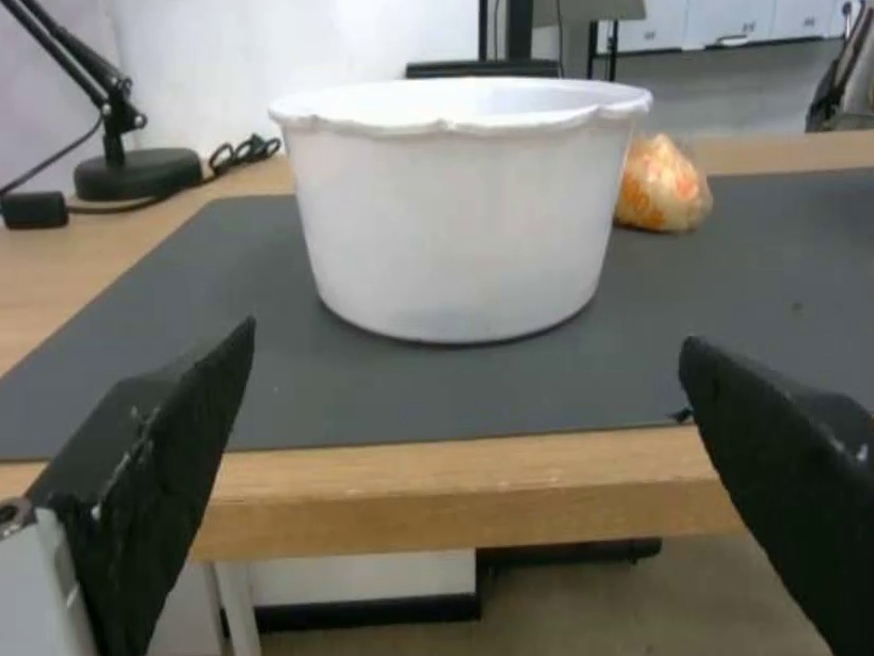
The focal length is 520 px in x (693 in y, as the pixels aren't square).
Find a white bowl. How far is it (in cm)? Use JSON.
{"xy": [458, 196], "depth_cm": 25.6}
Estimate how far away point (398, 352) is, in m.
0.293
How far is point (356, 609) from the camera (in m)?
1.175
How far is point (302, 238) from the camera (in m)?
0.468
